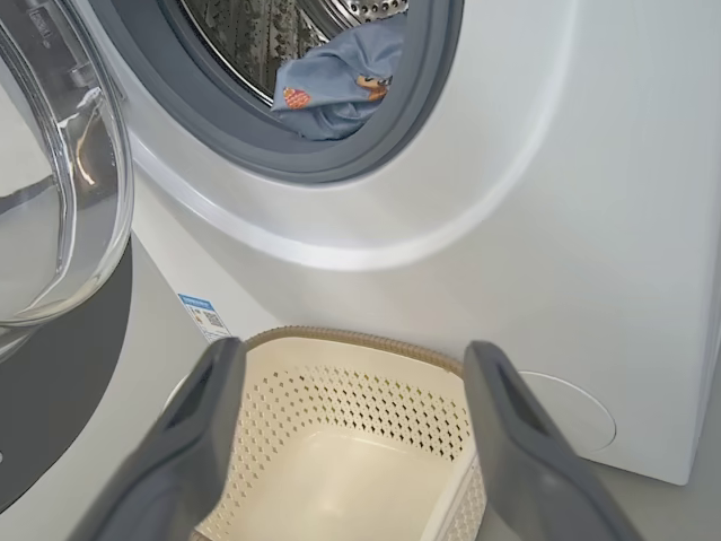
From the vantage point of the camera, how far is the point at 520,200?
1.116ft

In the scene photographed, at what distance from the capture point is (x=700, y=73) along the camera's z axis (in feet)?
0.801

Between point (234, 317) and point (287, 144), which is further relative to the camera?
point (234, 317)

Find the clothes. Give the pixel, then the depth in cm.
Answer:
[339,85], 45.6 cm

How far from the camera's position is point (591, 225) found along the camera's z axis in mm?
324

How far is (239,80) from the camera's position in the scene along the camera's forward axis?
1.712 feet

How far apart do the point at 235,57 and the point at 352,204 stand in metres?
0.216

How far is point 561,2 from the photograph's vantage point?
265 millimetres

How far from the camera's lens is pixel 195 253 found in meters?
0.608

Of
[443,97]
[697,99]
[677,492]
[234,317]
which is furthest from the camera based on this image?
[234,317]

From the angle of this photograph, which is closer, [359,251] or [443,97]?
[443,97]

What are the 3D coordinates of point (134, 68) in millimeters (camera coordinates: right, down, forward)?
(-201, -180, 476)

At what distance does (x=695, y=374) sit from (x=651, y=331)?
4.2 cm

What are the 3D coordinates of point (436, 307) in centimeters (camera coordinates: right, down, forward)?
(6.1, 3.0, 45.2)

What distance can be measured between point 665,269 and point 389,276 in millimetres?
202

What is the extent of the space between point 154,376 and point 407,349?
443 millimetres

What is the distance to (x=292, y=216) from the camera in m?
0.500

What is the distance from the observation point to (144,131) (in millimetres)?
525
